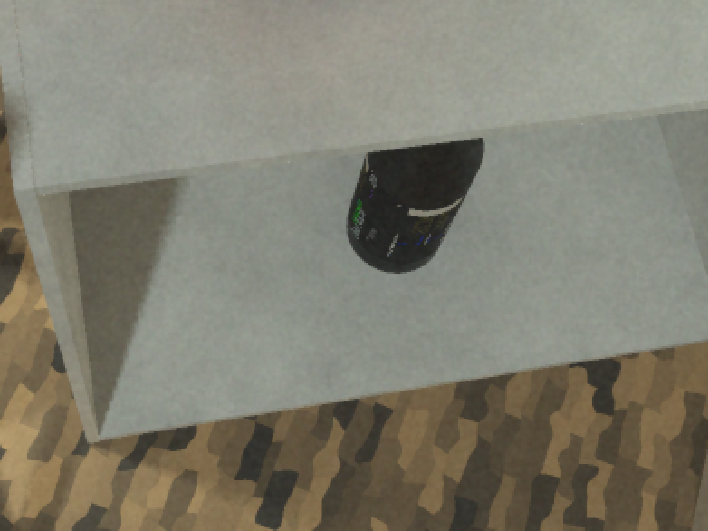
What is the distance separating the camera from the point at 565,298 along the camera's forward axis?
2.301 ft

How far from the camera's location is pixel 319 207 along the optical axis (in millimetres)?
702

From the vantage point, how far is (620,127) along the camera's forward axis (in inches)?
29.22

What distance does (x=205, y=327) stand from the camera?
2.202 feet

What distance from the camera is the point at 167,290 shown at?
675mm

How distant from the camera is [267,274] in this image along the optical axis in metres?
0.69
